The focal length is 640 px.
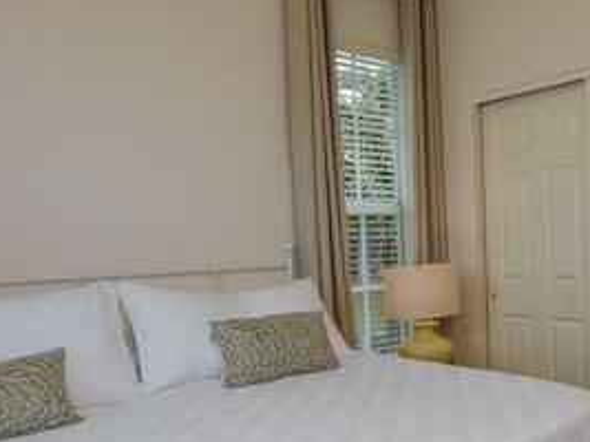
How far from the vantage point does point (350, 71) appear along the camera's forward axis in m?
3.58

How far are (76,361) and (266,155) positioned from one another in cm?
141

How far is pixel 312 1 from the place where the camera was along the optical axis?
3.25 m

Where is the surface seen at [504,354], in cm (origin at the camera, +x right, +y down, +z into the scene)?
(116, 74, 335)

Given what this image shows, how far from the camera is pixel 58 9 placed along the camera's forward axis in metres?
2.84

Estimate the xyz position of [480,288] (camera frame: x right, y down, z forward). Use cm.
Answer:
(106, 38, 348)

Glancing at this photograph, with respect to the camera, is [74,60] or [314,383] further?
[74,60]

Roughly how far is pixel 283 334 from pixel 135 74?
132 centimetres

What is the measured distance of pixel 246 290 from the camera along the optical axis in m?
3.07

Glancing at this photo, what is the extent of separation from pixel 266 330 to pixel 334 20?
176 cm

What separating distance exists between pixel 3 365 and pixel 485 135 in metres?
2.53

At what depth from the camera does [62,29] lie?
2.84 meters

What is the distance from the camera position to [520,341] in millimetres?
3259

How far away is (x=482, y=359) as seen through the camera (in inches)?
136

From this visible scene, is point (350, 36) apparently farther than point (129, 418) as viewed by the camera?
Yes

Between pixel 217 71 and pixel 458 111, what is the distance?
1329 millimetres

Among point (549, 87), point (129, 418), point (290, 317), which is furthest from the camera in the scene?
point (549, 87)

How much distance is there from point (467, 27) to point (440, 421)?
2558 millimetres

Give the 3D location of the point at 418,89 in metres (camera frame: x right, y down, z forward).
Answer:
(0.72, -0.75, 3.60)

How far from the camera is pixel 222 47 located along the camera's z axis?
3.21 meters

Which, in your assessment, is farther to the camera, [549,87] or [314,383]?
[549,87]

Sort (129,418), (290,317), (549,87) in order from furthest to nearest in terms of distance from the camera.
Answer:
(549,87) > (290,317) > (129,418)

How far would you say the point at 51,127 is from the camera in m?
2.79
